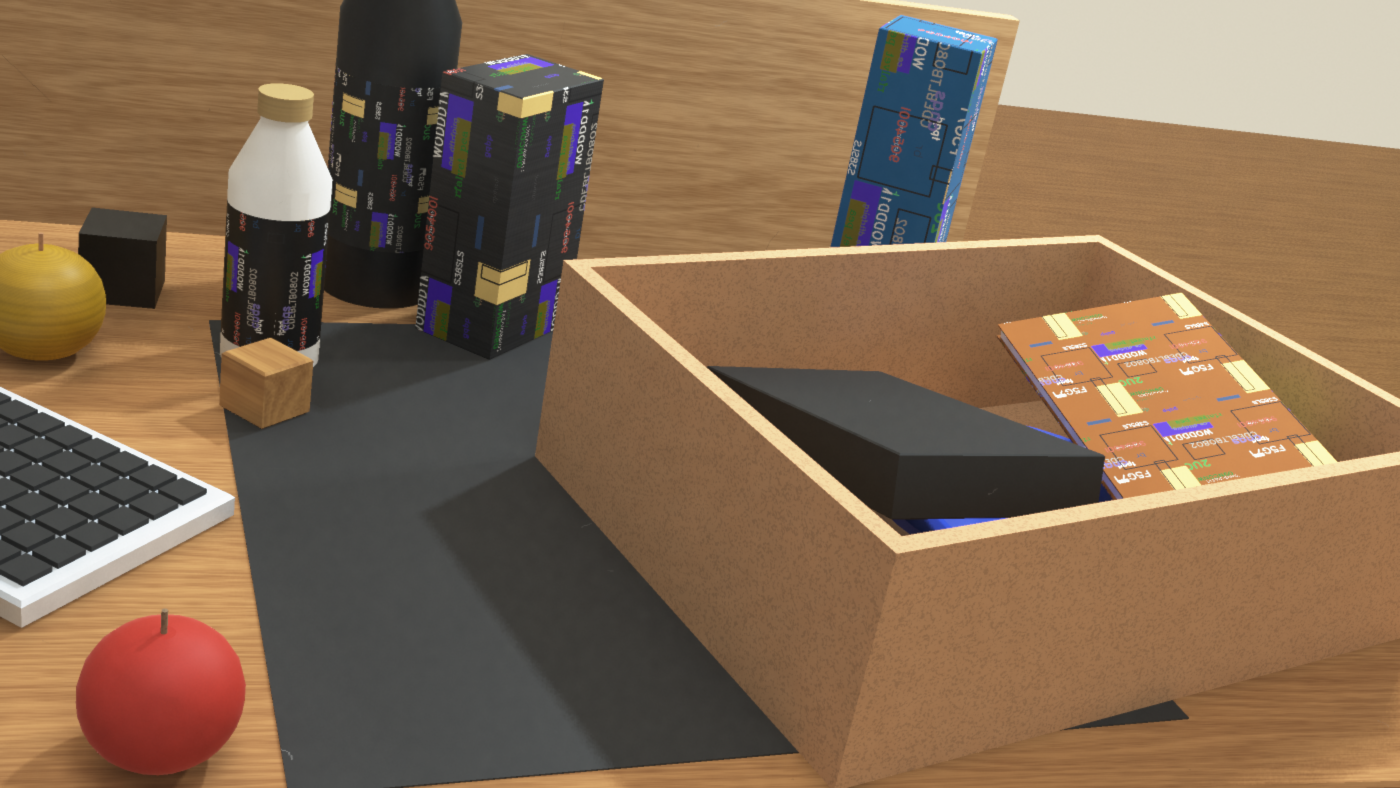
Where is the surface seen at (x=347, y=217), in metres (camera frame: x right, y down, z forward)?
(-0.227, -0.114, 1.024)

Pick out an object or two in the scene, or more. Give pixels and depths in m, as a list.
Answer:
- box (913, 134): 1.120 m

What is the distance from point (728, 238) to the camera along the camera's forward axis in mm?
1450

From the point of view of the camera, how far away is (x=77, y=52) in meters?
1.24

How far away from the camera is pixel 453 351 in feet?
3.30

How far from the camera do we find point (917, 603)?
650 mm

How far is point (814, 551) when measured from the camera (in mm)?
676

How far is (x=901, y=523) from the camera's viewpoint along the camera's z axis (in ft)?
2.78

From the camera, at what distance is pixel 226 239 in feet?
2.99

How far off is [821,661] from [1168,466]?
25.3cm

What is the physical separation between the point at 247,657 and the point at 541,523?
188 millimetres

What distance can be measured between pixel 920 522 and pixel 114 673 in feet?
1.31

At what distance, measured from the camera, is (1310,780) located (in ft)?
2.46

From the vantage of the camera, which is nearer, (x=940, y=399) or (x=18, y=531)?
(x=18, y=531)

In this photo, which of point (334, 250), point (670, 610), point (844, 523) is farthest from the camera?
point (334, 250)

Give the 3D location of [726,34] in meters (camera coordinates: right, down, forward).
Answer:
(0.023, -0.308, 1.362)

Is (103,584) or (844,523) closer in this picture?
(844,523)

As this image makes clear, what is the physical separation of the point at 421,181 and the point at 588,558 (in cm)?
32.6
